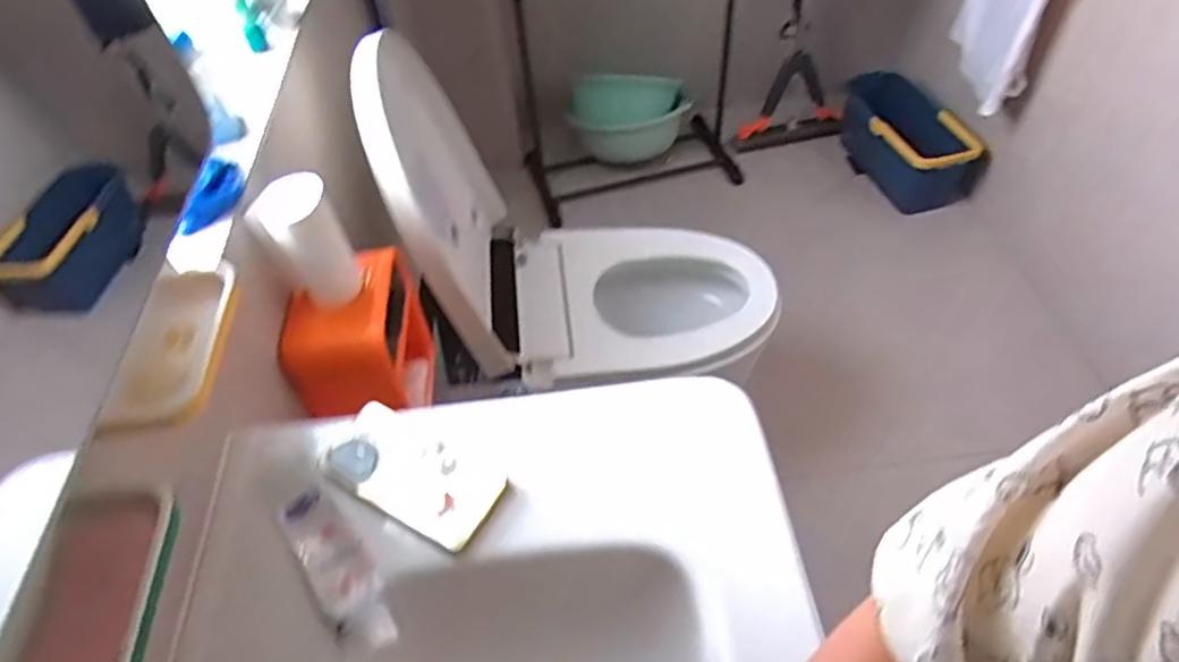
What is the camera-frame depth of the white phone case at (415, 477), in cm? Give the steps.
Edge pixels: (354, 421), (494, 508)
Real size across the line of sight ≈ 14.3 cm
Size in the image = sqrt((494 - 354)^2 + (508 - 421)^2) = 165 px
Focal length ≈ 690 px
Distance from the camera = focal length * real size / size in the image = 690 * 14.3 / 165 = 59.8 cm
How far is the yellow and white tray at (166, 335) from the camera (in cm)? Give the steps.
Edge pixels: (223, 260), (153, 424)
Real size across the line of sight ≈ 12.3 cm
Size in the image = sqrt((223 - 153)^2 + (424 - 260)^2) = 178 px
Distance from the camera = focal length * real size / size in the image = 690 * 12.3 / 178 = 47.7 cm
